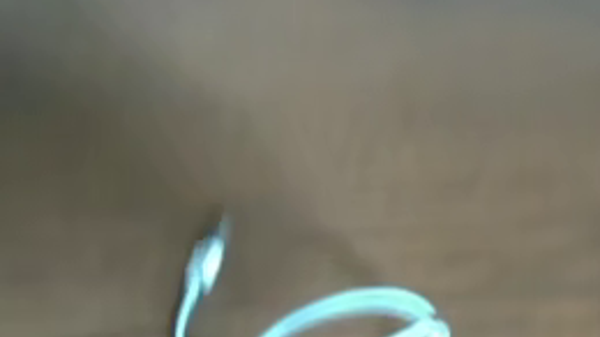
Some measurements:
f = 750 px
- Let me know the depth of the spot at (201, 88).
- 0.33m
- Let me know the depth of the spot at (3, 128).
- 0.30m
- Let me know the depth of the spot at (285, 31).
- 0.36m
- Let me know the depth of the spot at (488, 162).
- 0.38m
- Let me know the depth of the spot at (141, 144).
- 0.31m
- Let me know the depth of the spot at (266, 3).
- 0.36m
